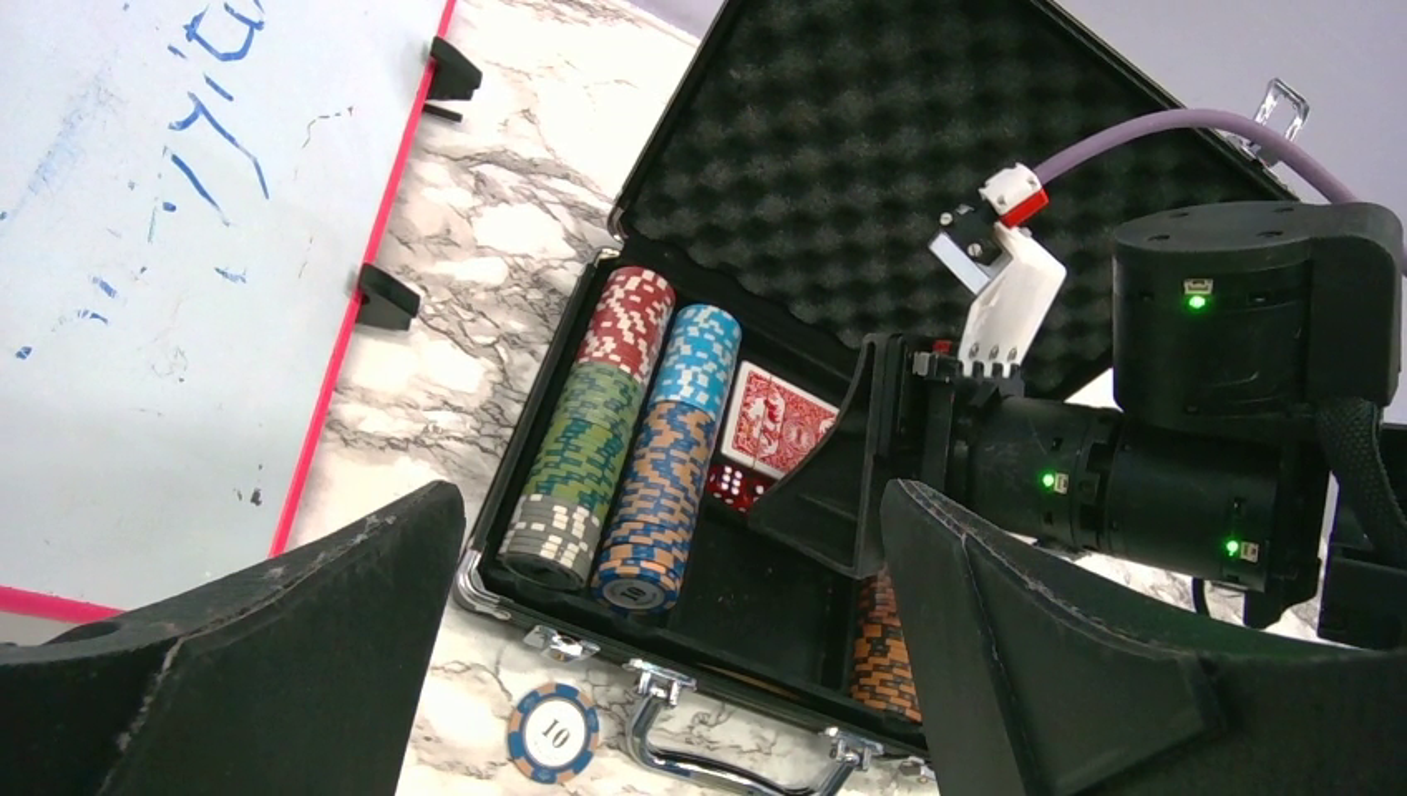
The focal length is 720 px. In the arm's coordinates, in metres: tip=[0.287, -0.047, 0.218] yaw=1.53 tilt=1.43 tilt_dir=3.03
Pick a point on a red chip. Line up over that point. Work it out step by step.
Red chip: at (623, 340)
Going straight down, the gripper lands at: (469, 672)
Error right in the image ≈ 0.040 m
Error up in the image ≈ 0.153 m
Image right, in the arm's axes = (cos(yaw), sin(yaw)) = (cos(1.53), sin(1.53)) = (0.041, 0.999)
Image up, in the arm's axes = (-sin(yaw), cos(yaw)) = (-0.999, 0.041)
Move = error right × image right + error up × image up = 0.040 × (0.041, 0.999) + 0.153 × (-0.999, 0.041) = (-0.151, 0.046) m
Goal = tip + move = (0.287, -0.047) + (-0.151, 0.046) = (0.136, -0.001) m
Length of the move = √((-0.151)² + 0.046²) = 0.158 m
Lined up before moving (within 0.02 m)? 0.158 ≥ 0.02, so no
